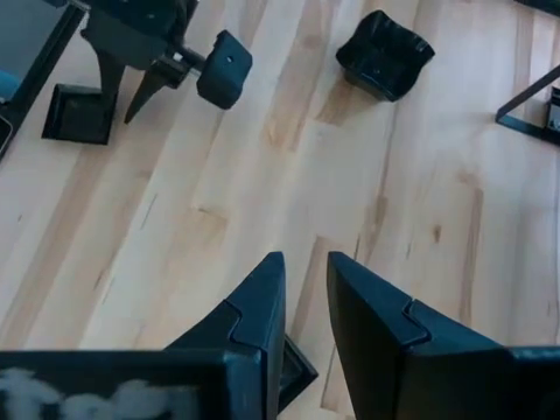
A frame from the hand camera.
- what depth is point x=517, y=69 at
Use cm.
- 49.3 centimeters
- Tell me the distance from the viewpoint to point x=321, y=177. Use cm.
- 41.0 centimeters
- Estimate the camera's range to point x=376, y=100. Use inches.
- 17.6 inches
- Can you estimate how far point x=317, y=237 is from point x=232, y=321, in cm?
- 32.8 centimeters
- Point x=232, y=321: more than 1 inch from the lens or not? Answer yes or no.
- yes
